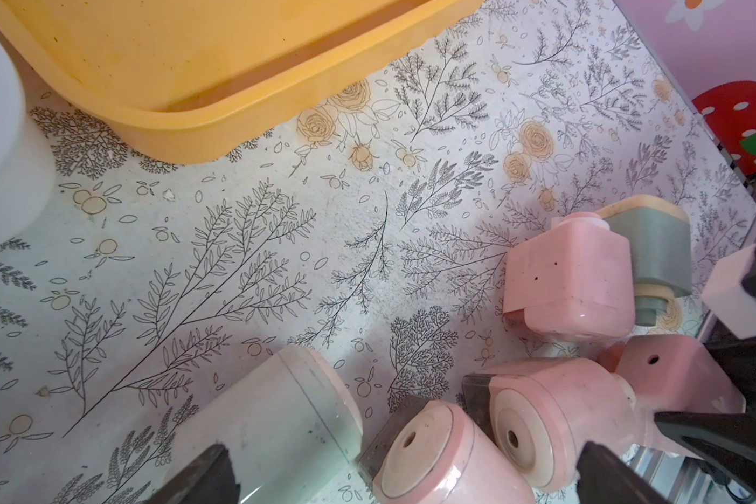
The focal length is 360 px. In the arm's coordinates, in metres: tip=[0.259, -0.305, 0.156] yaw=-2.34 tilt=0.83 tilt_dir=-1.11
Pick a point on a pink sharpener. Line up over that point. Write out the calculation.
Pink sharpener: pixel (458, 498)
Going straight down, the gripper lands at: (364, 423)
Gap right in the image ≈ 0.041 m
Gap up in the image ≈ -0.028 m
Image right, in the arm's axes = (cos(yaw), sin(yaw)) = (cos(-2.34), sin(-2.34)) = (-0.696, -0.718)
Image up, in the arm's axes = (-sin(yaw), cos(yaw)) = (0.718, -0.696)
Move = gap right * image right + gap up * image up = 0.041 * (-0.696, -0.718) + (-0.028) * (0.718, -0.696) = (-0.049, -0.010) m
Target = tip + move = (0.259, -0.305) + (-0.049, -0.010) = (0.210, -0.315) m
Length of the move = sqrt((-0.049)^2 + (-0.010)^2) = 0.050 m
Lined up already (within 0.02 m)? 0.050 >= 0.02, so no
